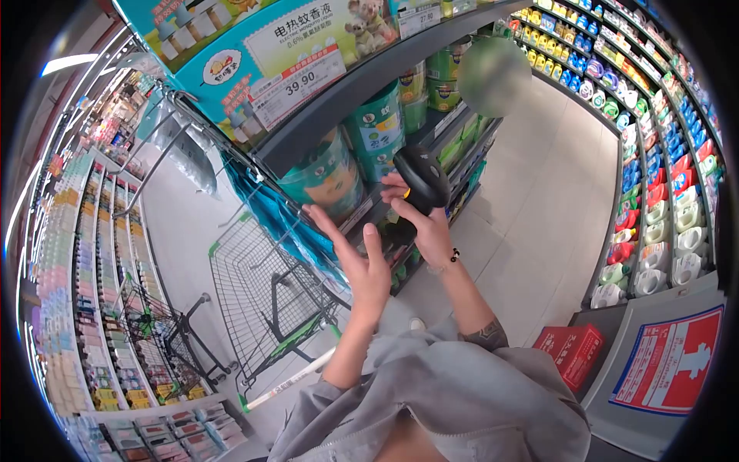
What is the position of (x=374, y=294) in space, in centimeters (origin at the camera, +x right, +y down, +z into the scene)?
(0.5, 7.9, 31.0)

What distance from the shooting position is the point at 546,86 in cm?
162.0

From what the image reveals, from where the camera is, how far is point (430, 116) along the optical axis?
1.791ft

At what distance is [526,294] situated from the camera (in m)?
1.415

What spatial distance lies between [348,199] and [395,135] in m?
0.141

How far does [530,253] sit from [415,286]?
948 mm

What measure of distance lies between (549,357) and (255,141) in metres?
0.537

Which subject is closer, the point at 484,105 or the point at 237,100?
the point at 237,100

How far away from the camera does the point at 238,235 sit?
119.2cm

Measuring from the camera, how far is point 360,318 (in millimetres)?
335

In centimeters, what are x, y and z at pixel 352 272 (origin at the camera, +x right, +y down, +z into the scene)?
(-2.4, 4.9, 31.1)

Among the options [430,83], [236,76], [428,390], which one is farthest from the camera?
[430,83]

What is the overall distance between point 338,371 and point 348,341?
6.3cm

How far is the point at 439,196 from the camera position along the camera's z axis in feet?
0.988

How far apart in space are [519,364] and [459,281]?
178 millimetres

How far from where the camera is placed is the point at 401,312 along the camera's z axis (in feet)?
4.824

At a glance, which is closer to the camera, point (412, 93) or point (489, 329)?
point (489, 329)

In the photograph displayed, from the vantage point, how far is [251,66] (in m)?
0.135

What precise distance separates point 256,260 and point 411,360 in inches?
47.14

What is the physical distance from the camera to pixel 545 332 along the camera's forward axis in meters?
1.261

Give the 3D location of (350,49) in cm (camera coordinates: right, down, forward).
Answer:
(-2.1, -18.9, 18.8)

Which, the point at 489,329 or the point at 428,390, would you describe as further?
the point at 489,329

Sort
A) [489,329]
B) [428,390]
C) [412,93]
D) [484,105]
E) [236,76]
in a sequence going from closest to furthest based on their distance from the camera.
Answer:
1. [236,76]
2. [428,390]
3. [489,329]
4. [412,93]
5. [484,105]
